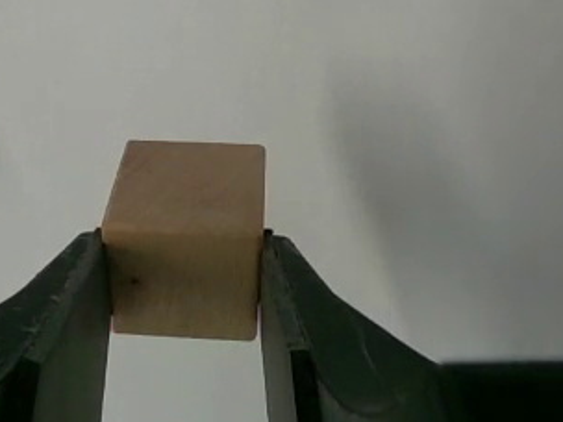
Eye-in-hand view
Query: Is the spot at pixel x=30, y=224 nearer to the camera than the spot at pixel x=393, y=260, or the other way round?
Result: spot at pixel x=393, y=260
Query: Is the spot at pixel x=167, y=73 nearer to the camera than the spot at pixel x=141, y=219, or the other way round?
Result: spot at pixel x=141, y=219
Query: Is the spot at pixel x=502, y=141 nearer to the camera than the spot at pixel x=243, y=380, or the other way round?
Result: spot at pixel x=502, y=141
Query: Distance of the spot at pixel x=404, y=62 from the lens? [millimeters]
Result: 229
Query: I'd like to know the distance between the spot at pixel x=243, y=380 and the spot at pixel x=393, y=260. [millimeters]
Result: 96
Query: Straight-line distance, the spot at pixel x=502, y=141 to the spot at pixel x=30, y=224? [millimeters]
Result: 206
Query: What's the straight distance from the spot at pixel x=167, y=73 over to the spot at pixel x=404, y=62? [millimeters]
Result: 86
